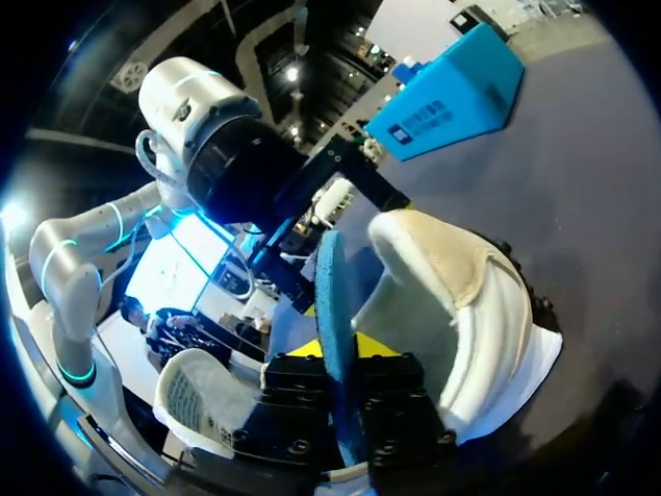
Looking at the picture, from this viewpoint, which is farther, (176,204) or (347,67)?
(347,67)

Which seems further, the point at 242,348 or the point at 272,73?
the point at 272,73

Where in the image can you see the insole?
(333, 299)

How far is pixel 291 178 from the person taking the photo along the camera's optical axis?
0.153 metres

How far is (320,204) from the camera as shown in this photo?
2072 millimetres

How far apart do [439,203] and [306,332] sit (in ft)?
1.102

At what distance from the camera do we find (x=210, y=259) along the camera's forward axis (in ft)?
5.312

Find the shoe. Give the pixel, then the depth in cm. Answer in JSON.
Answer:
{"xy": [466, 299], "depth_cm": 5.9}

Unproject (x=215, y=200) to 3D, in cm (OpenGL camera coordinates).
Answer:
(-6.2, 2.6, -10.5)

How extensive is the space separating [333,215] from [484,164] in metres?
1.860

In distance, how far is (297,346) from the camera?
1.339ft

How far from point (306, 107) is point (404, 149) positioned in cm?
722.8

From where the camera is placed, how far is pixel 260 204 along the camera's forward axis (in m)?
0.143

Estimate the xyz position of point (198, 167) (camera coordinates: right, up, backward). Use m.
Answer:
(-0.072, 0.044, -0.097)

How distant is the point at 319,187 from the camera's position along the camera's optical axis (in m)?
0.158

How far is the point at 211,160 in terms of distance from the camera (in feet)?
0.314

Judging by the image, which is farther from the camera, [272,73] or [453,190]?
[272,73]

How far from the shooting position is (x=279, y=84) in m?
5.426

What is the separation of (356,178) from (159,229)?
59.1cm
